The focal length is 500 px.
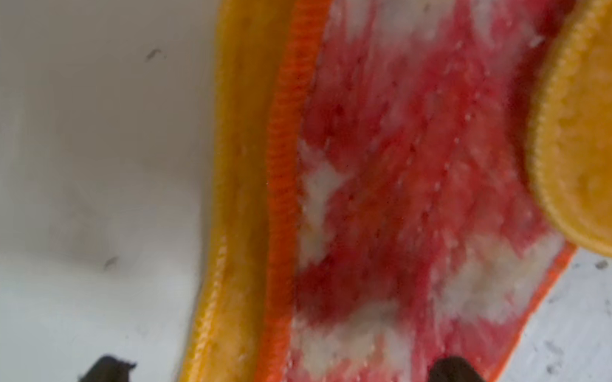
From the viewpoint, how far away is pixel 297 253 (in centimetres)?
10.2

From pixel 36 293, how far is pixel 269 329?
56 mm

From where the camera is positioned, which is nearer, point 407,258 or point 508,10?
point 508,10

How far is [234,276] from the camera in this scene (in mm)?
116

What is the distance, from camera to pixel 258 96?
97mm

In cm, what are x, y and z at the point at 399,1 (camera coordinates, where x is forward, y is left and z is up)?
(8.3, -1.6, 3.1)

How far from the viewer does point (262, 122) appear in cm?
9.6

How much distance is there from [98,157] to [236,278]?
0.04 m

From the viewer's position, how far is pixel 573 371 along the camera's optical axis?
154 millimetres

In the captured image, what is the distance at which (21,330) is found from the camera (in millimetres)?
121

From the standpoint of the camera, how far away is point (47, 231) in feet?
0.36

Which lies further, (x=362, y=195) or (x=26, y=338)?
(x=26, y=338)

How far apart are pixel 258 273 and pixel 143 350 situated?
0.133ft

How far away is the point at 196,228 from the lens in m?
0.12

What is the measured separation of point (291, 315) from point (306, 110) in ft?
0.14

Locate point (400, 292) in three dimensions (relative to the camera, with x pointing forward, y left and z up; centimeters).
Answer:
(11.2, -2.0, -1.9)

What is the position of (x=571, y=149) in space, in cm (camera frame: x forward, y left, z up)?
(9.6, -5.0, 0.8)

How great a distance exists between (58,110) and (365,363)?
0.08 m

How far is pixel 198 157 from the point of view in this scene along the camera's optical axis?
0.11 m

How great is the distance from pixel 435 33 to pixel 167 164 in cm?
6.2
